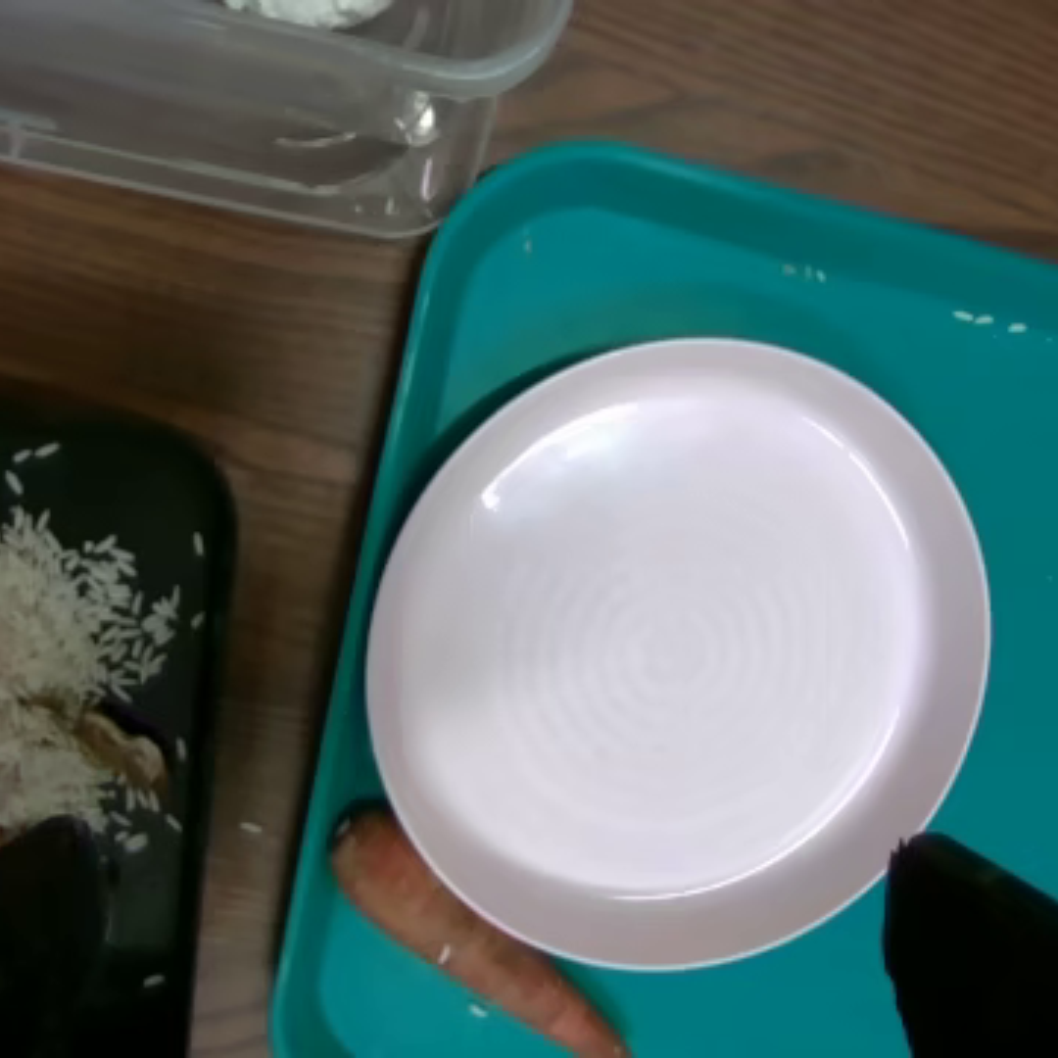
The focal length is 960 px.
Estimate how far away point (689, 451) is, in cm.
27.9
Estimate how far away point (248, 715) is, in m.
0.277
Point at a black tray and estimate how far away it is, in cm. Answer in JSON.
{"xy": [127, 486], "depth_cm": 25.8}
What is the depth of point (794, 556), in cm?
29.1
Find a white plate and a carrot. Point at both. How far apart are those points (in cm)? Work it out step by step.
White plate: at (683, 627), depth ≈ 29.0 cm
Carrot: at (395, 891), depth ≈ 26.6 cm
Offset across the image ≈ 11.1 cm
Depth offset = 29.0 - 26.6 = 2.4 cm
Total distance = √(offset across the image² + depth offset²) = √(11.1² + 2.4²) = 11.4 cm
